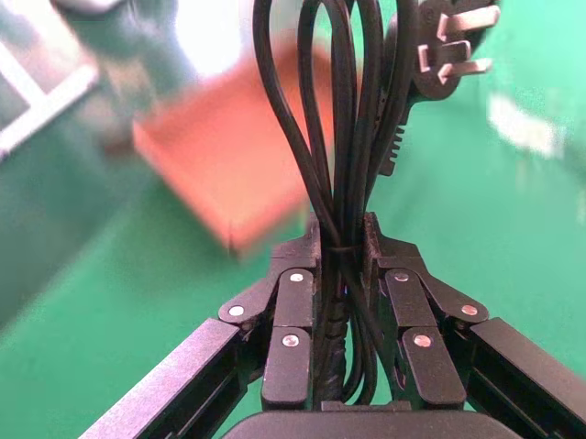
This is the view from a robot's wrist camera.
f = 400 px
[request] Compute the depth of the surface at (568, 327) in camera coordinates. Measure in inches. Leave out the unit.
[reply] 12.6
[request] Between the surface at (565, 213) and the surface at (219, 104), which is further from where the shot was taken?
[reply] surface at (219, 104)
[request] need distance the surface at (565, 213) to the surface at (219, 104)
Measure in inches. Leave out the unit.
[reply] 15.3
